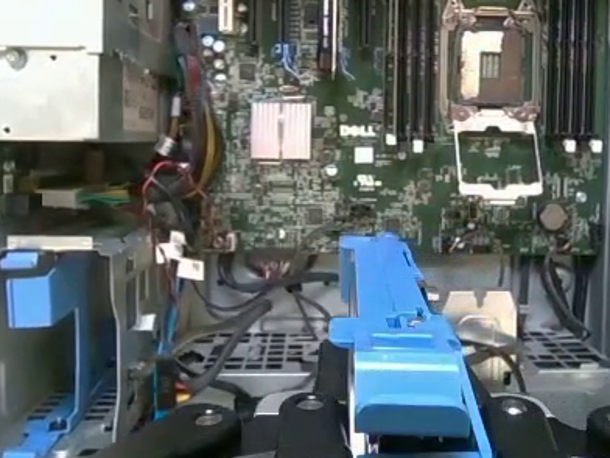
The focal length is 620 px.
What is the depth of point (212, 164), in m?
0.403
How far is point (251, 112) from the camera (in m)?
0.464
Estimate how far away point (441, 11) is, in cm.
46.9
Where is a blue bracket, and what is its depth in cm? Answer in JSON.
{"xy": [411, 371], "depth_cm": 10.7}
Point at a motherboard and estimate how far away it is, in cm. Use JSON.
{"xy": [397, 21], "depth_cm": 46.6}
